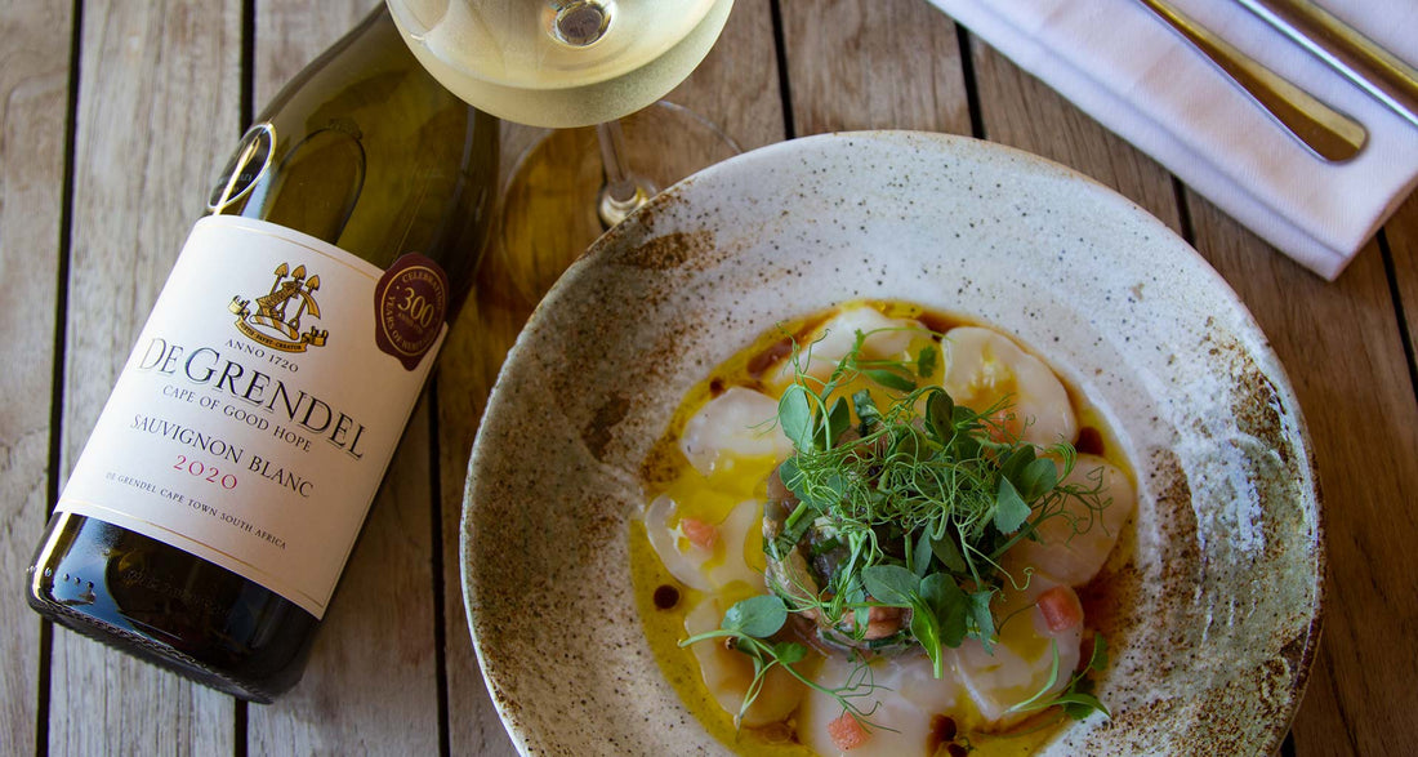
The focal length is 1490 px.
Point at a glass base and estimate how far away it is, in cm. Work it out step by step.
Pixel: (578, 186)
Edge pixels: (481, 274), (696, 115)
Size in the image = √((696 - 481)² + (274 - 115)²) = 267 px
Physical size ≈ 9.1 cm
Distance = focal length · physical size / size in the image = 1490 · 9.1 / 267 = 50.8 cm
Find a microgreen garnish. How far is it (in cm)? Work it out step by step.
Pixel: (897, 524)
Edge pixels: (736, 724), (1000, 404)
Size in the image = √((1000 - 736)² + (724 - 404)²) = 415 px
Physical size ≈ 11.9 cm
Distance = focal length · physical size / size in the image = 1490 · 11.9 / 415 = 42.7 cm
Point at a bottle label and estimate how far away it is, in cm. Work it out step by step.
Pixel: (263, 403)
Edge pixels: (169, 542), (359, 258)
Size in the image = √((359 - 169)² + (542 - 258)²) = 342 px
Physical size ≈ 9.6 cm
Distance = focal length · physical size / size in the image = 1490 · 9.6 / 342 = 41.8 cm
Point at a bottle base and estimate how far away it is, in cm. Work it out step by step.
Pixel: (154, 653)
Edge pixels: (29, 599), (272, 700)
Size in the image = √((272 - 29)² + (700 - 599)²) = 263 px
Physical size ≈ 7.7 cm
Distance = focal length · physical size / size in the image = 1490 · 7.7 / 263 = 43.6 cm
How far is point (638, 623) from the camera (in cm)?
45.7
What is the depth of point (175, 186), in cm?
50.7
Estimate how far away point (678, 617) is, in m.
0.457
